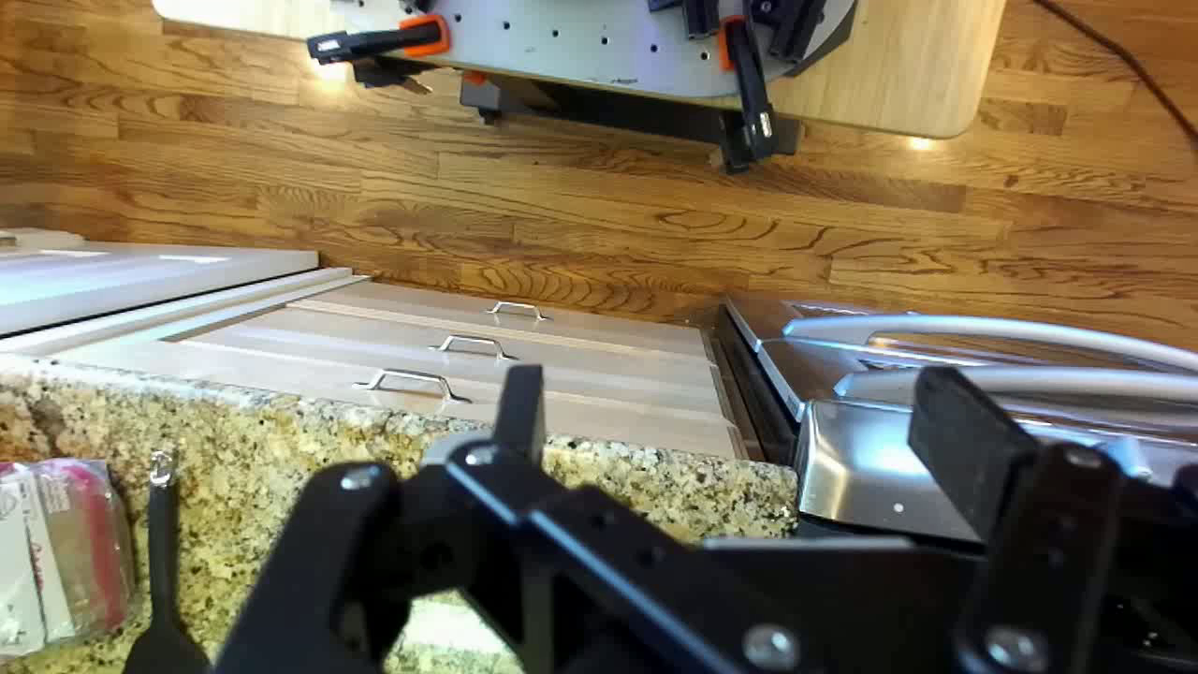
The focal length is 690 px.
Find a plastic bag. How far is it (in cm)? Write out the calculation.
Location: (68, 586)
Edge pixels: (67, 459), (67, 638)
Apparent span = 638 - 459 = 179 px
Real span: about 16.2 cm
Distance from the camera = focal length * real span / apparent span = 690 * 16.2 / 179 = 62.4 cm
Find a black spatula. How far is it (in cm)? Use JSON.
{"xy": [168, 647], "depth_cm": 67.4}
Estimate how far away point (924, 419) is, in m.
0.156
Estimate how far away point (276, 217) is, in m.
1.581
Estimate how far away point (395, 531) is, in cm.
10.8
